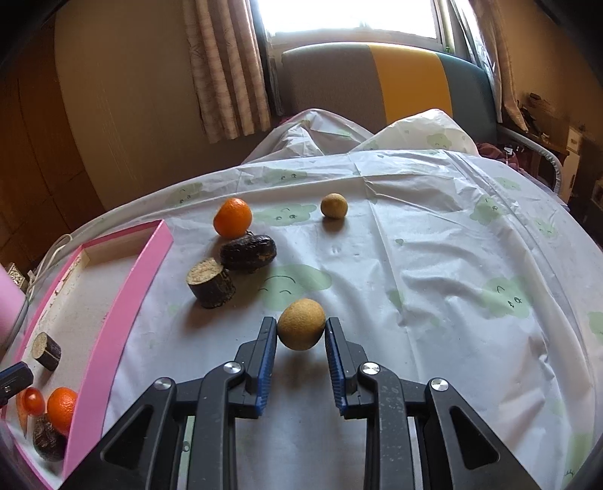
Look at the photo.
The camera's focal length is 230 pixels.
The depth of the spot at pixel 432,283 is 14.7 cm.
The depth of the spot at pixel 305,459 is 8.1 cm.
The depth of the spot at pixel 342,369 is 7.8 cm.
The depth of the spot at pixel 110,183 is 113.6 cm.
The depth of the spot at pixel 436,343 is 11.3 cm.
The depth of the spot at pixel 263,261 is 17.0 cm.
